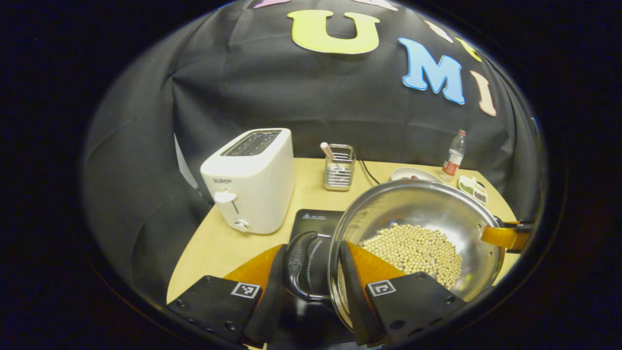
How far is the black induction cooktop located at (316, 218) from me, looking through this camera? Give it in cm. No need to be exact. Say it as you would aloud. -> twenty-seven centimetres
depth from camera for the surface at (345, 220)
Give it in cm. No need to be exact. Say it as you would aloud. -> fifteen centimetres
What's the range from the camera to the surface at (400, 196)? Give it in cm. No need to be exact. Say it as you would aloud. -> twenty-one centimetres
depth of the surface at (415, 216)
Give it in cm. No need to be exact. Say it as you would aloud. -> twenty-two centimetres
